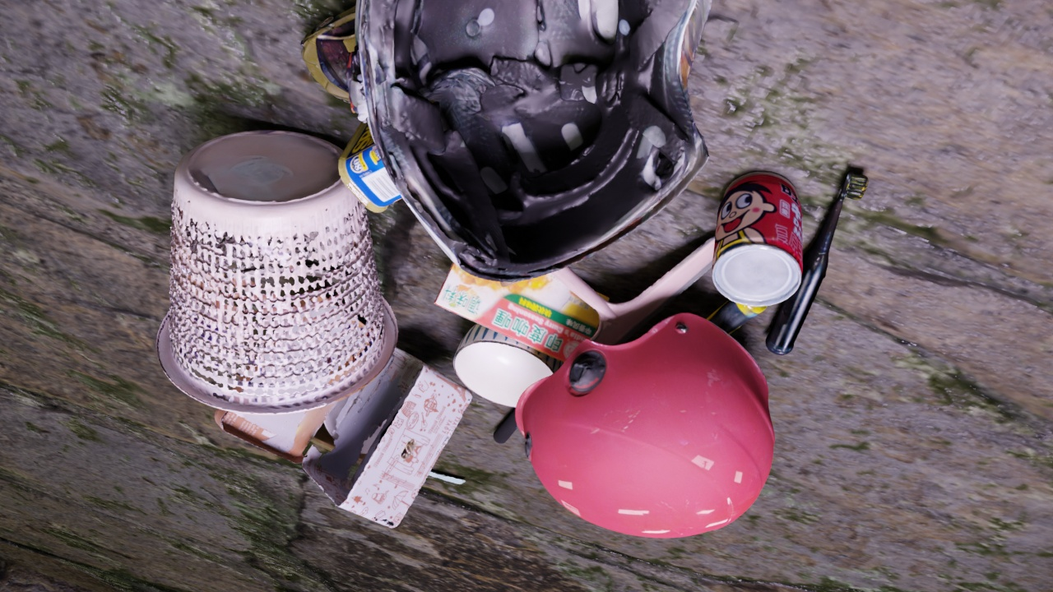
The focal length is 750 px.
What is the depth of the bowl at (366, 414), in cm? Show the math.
Edges: (408, 354), (333, 455)
True size ~ 15.8 cm
Apparent size = sqrt((408 - 333)**2 + (455 - 354)**2) = 126 px
Distance from the camera = focal length * true size / apparent size = 750 * 15.8 / 126 = 94.0 cm
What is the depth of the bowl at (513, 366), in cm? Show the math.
Edges: (465, 334), (550, 375)
True size ~ 10.1 cm
Apparent size = sqrt((550 - 465)**2 + (375 - 334)**2) = 94 px
Distance from the camera = focal length * true size / apparent size = 750 * 10.1 / 94 = 80.6 cm
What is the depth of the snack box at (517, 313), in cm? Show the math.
Edges: (450, 268), (593, 337)
True size ~ 15.5 cm
Apparent size = sqrt((593 - 450)**2 + (337 - 268)**2) = 159 px
Distance from the camera = focal length * true size / apparent size = 750 * 15.5 / 159 = 73.1 cm
